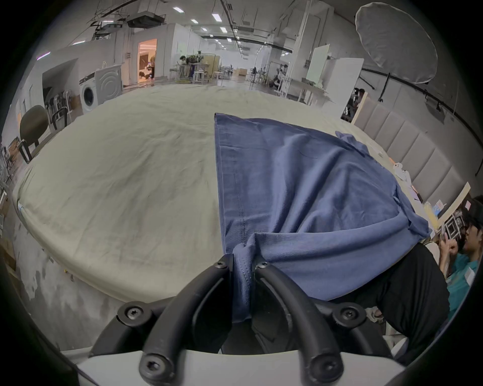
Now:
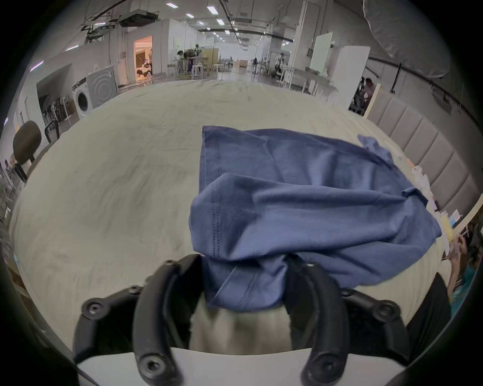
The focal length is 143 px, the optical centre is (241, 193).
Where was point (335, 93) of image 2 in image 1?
[329, 103]
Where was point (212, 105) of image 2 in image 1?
[219, 103]
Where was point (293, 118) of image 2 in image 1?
[280, 115]
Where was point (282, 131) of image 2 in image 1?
[269, 119]
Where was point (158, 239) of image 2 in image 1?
[191, 157]
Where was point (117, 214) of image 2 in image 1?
[159, 148]
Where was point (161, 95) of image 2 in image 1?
[174, 93]
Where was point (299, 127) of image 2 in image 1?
[283, 120]
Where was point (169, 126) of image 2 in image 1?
[189, 112]
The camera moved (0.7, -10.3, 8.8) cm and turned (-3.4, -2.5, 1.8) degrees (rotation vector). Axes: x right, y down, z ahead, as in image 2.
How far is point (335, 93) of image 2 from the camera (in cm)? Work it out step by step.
Same point in image 1: (329, 103)
Lens distortion: too large to triangulate
Depth ≈ 217.1 cm
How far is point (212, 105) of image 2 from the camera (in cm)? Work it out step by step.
Same point in image 1: (219, 103)
Lens distortion: too large to triangulate
Depth ≈ 32.0 cm
